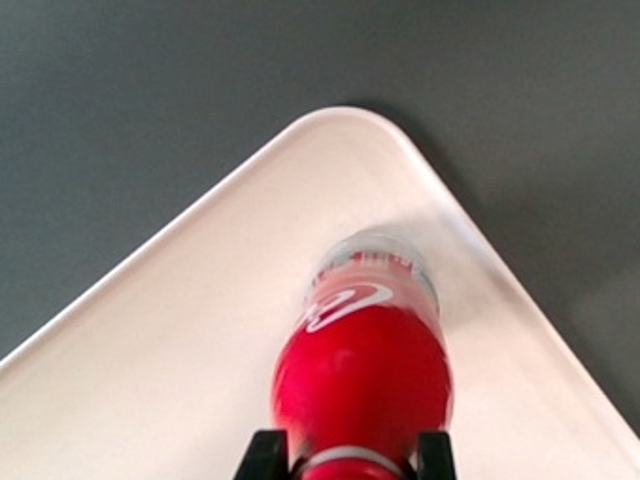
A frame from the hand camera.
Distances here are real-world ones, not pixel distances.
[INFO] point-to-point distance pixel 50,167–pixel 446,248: 6.8 in
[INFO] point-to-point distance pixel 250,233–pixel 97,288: 2.8 in
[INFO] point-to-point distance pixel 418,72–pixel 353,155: 1.7 in
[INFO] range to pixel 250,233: 12.2 in
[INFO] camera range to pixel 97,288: 12.7 in
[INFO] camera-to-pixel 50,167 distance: 12.7 in
